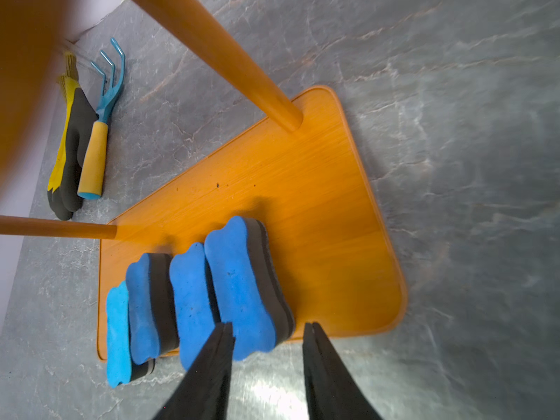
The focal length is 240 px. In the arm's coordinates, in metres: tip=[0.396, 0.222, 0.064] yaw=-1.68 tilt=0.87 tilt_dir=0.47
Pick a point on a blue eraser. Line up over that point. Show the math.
Blue eraser: pixel (253, 305)
Where the gripper would land: (311, 318)
Gap right in the image ≈ -0.019 m
Gap up in the image ≈ 0.008 m
Image right, in the arm's axes = (cos(yaw), sin(yaw)) = (cos(-1.68), sin(-1.68)) = (-0.109, -0.994)
Image up, in the arm's axes = (-sin(yaw), cos(yaw)) = (0.994, -0.109)
Move = gap right × image right + gap up × image up = -0.019 × (-0.109, -0.994) + 0.008 × (0.994, -0.109) = (0.010, 0.018) m
Goal = tip + move = (0.396, 0.222) + (0.010, 0.018) = (0.406, 0.240) m
Length of the move = √(0.010² + 0.018²) = 0.021 m
Already lined up (within 0.02 m)? 0.021 ≥ 0.02, so no
